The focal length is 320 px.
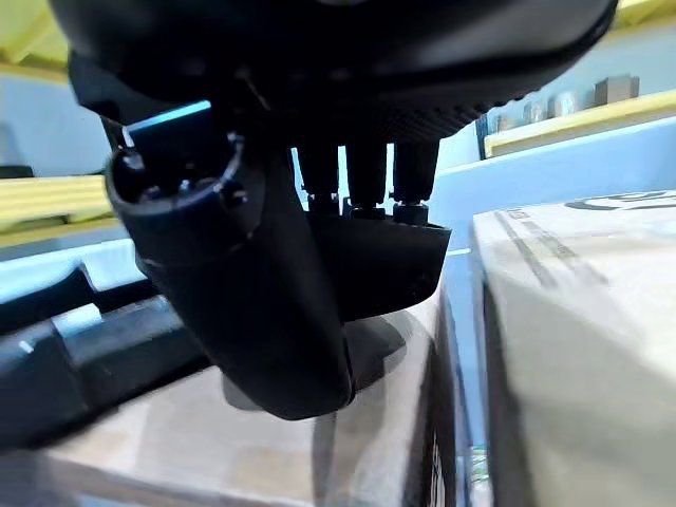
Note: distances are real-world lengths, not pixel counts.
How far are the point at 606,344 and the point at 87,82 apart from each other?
97 mm

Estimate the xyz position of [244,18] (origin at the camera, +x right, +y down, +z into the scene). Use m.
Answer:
(-0.011, -0.030, 0.039)

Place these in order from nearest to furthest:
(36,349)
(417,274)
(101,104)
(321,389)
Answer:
(101,104)
(321,389)
(417,274)
(36,349)

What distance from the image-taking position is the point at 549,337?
0.06 meters

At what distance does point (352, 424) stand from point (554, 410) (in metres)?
0.06

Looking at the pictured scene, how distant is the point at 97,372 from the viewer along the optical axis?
15.5cm

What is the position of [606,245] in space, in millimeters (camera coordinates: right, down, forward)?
(92, -6, 110)

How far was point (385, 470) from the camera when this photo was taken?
0.265ft

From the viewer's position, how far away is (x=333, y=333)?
0.07 m

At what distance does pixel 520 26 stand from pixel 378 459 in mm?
93

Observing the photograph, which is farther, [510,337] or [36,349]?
[36,349]

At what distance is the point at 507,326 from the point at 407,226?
0.04m

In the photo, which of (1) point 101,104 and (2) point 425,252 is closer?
(1) point 101,104

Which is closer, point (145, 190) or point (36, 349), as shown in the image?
point (145, 190)

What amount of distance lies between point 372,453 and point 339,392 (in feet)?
0.08

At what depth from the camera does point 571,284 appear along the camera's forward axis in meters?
0.08

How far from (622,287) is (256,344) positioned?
0.09 metres

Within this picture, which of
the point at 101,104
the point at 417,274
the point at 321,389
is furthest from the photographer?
the point at 417,274

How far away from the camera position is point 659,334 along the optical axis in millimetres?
56

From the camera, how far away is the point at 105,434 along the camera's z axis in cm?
13.4

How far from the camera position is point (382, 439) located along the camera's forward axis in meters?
0.09

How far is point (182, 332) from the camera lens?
0.549ft

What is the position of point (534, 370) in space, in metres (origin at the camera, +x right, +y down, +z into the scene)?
(0.035, 0.019, 0.056)
